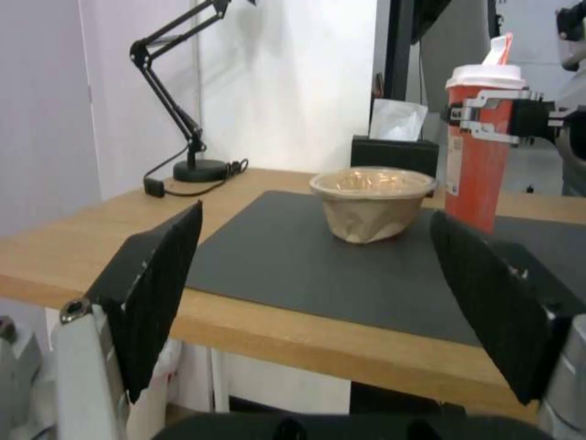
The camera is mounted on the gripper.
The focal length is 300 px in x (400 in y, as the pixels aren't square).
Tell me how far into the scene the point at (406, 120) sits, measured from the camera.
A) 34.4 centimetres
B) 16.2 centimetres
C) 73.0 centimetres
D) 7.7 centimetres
C)

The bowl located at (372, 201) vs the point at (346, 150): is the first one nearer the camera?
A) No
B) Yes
B)

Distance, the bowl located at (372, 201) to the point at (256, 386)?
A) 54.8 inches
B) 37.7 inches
B)

